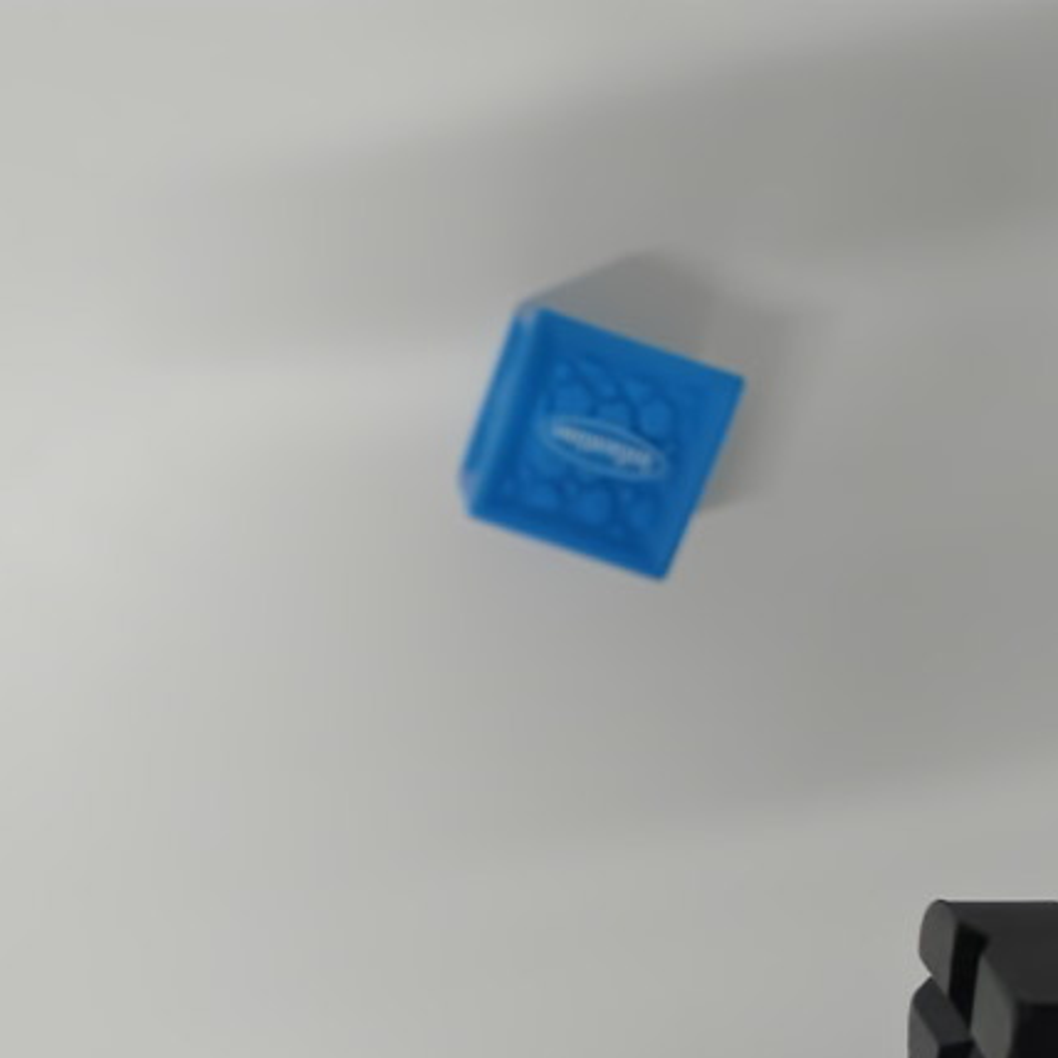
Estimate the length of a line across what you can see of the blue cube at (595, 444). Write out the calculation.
Actual span ~ 5.3 cm
Edges: (561, 544), (633, 339)
Span in pixels = sqrt((633 - 561)**2 + (544 - 339)**2) = 217 px
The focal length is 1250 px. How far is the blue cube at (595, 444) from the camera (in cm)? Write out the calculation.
Distance = focal length * actual span / span in pixels = 1250 * 5.3 / 217 = 30.5 cm
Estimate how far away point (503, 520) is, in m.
0.31
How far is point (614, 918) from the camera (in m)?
0.39
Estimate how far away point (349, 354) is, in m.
0.35
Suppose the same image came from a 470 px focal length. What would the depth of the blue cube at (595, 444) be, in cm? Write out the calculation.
Distance = focal length * actual span / span in pixels = 470 * 5.3 / 217 = 11.5 cm
